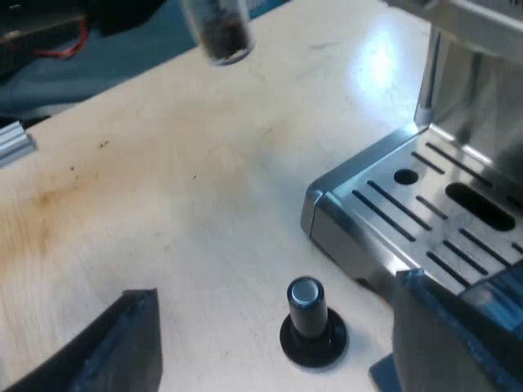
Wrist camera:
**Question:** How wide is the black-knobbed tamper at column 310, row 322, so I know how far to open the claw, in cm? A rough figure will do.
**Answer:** roughly 5 cm

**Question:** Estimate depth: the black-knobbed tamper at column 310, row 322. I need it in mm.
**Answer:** roughly 340 mm

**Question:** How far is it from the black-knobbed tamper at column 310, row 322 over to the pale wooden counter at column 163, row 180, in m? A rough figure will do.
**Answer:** roughly 0.26 m

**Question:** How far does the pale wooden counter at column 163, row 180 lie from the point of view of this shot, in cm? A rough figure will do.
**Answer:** roughly 53 cm

